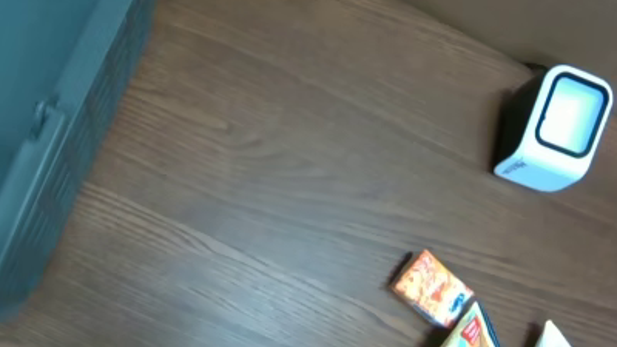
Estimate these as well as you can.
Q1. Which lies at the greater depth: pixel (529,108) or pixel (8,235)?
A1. Pixel (529,108).

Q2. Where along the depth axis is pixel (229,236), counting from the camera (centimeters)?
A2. 52cm.

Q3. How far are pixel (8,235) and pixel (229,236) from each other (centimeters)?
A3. 31cm.

